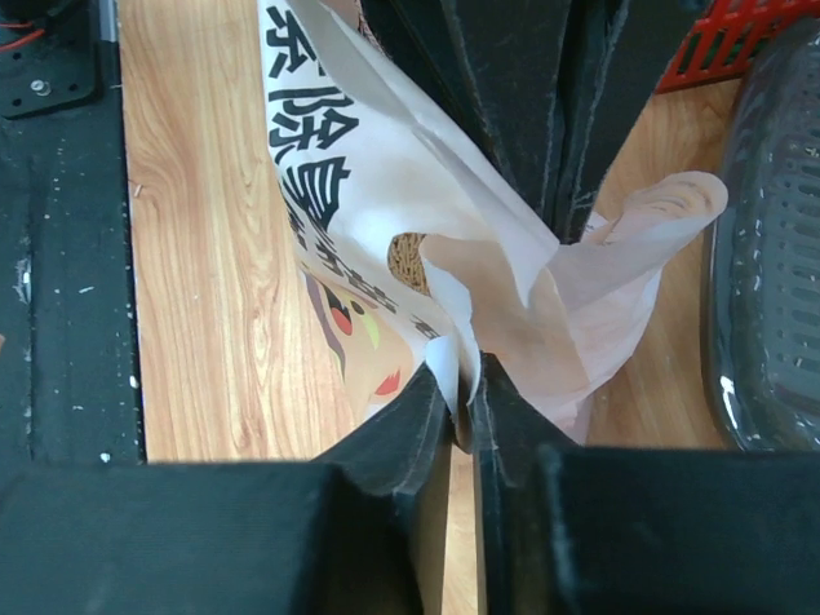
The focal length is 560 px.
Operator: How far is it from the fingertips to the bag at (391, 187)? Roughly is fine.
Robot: 6 cm
